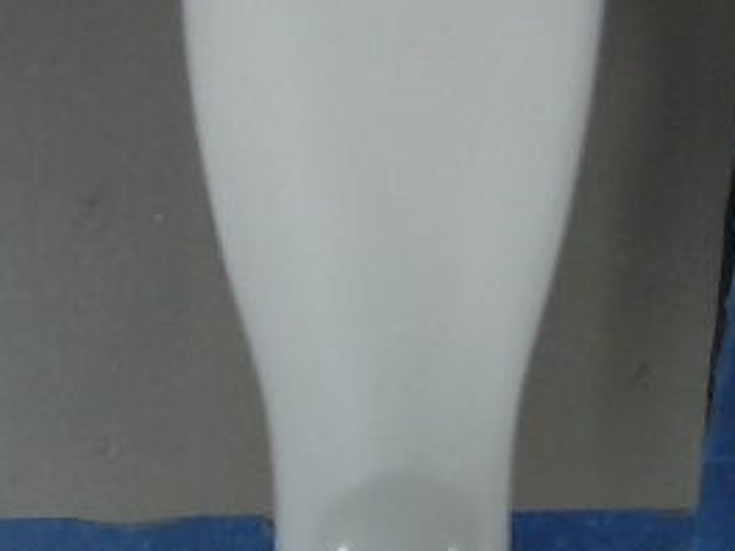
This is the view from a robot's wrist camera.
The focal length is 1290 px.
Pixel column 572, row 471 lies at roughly 238 mm from the camera.
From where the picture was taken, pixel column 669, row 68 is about 214 mm away.
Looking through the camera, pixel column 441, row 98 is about 130 mm away.
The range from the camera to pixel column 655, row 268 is 225 mm.
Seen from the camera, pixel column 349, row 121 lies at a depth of 129 mm.
